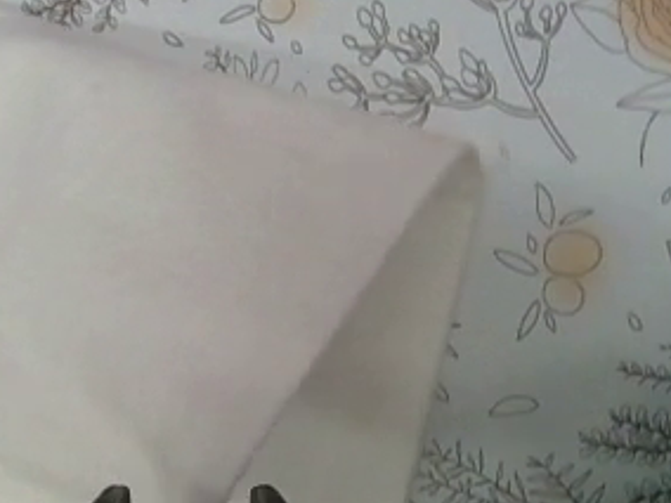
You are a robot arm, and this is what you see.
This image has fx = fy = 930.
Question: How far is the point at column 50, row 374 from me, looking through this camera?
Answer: 9.0 in

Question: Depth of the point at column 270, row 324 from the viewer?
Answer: 8.7 in

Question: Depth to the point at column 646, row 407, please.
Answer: 9.0 in

